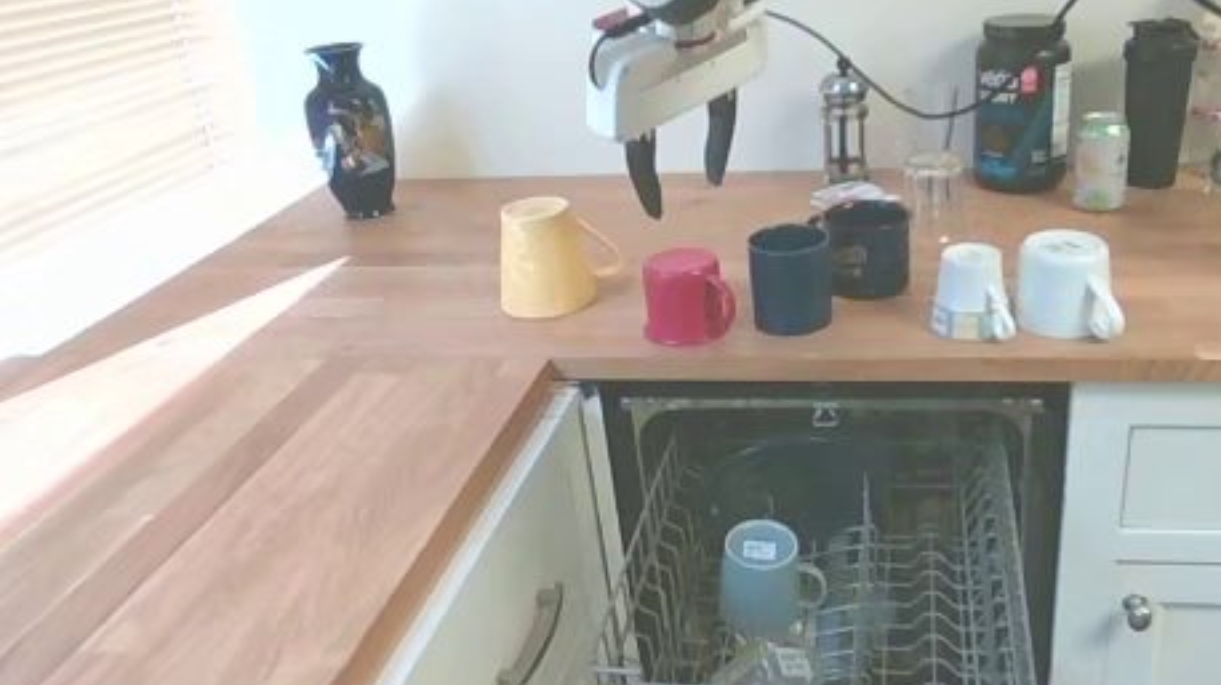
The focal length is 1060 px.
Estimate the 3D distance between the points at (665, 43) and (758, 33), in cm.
12.1
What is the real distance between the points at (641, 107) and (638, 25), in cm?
6.7
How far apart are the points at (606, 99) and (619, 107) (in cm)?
1.3
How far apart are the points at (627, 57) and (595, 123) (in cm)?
6.5
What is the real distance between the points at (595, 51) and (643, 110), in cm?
7.0
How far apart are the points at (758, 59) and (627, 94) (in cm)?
16.8
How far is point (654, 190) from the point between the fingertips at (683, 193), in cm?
5.9
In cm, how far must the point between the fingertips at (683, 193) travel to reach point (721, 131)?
6.8
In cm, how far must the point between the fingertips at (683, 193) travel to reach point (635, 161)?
8.1
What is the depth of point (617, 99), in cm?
86.5
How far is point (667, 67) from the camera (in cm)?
90.0
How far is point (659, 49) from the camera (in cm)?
88.0
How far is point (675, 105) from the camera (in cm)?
92.2
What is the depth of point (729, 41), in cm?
94.8
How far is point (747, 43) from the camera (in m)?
0.966
